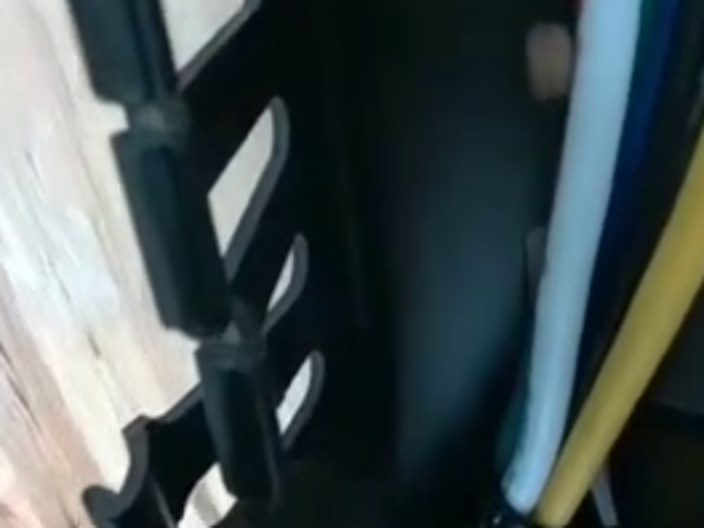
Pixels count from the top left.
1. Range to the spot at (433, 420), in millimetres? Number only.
113
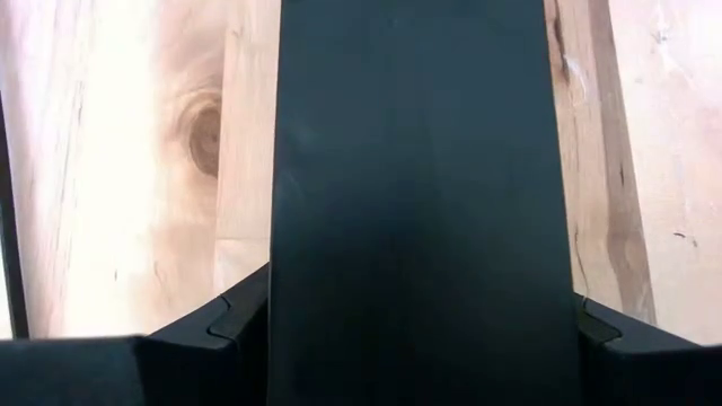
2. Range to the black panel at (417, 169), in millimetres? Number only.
66
